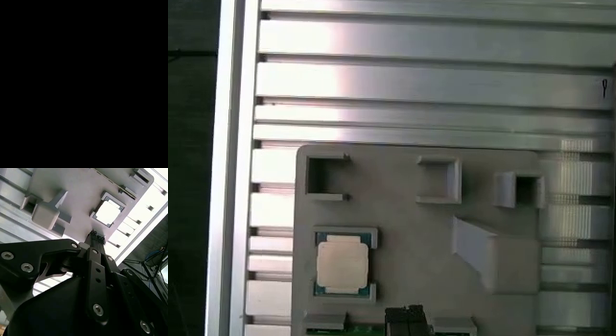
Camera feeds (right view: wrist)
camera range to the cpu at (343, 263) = 32.0cm
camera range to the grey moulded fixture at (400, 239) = 33.7cm
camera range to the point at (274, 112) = 34.8cm
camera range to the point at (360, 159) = 34.1cm
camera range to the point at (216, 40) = 119.5cm
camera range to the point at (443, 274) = 33.7cm
